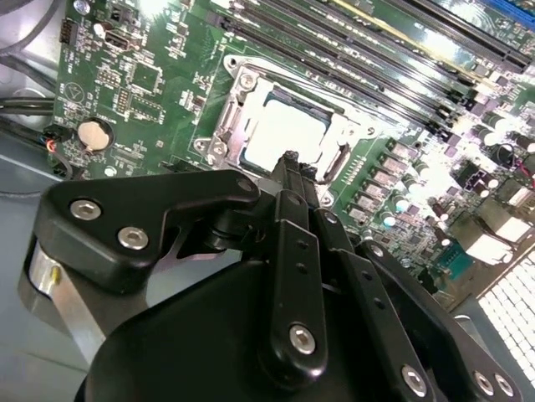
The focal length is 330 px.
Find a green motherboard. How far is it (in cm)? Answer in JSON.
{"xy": [422, 102], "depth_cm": 19.5}
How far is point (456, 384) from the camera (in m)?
0.078
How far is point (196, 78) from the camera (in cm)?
19.8
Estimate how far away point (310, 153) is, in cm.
21.0
